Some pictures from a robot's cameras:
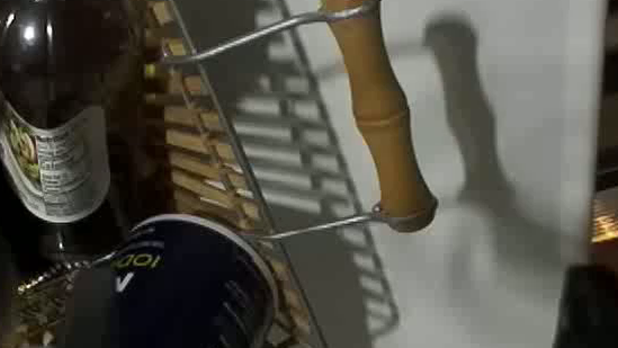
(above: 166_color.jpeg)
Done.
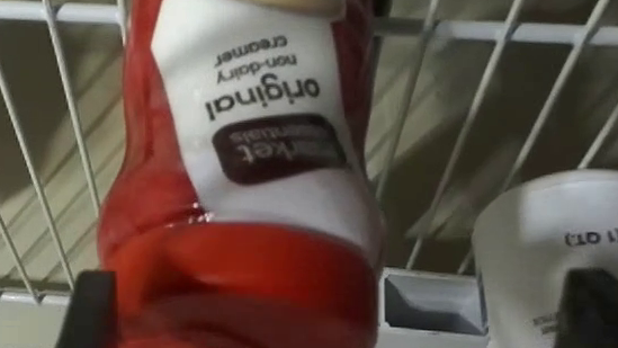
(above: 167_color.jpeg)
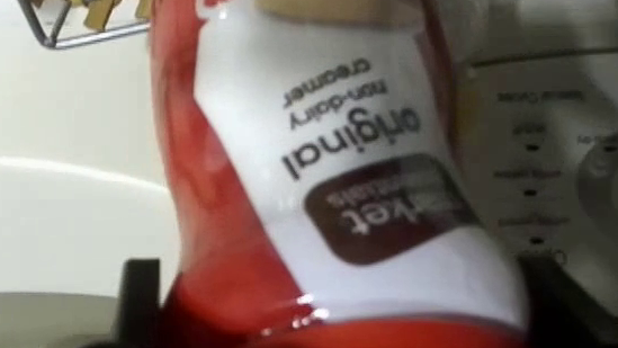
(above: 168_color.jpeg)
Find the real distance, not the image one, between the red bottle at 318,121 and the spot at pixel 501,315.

around 4.5 centimeters

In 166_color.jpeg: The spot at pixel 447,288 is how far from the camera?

around 55.4 centimeters

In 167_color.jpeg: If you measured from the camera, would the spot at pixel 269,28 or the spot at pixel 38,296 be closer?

the spot at pixel 269,28

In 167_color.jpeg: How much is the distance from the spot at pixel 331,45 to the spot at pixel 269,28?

around 1.7 centimeters

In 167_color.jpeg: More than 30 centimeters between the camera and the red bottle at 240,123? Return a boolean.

false

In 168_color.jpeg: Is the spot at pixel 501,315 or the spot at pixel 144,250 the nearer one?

the spot at pixel 501,315

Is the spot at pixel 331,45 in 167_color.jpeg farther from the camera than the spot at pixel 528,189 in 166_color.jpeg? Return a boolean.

false

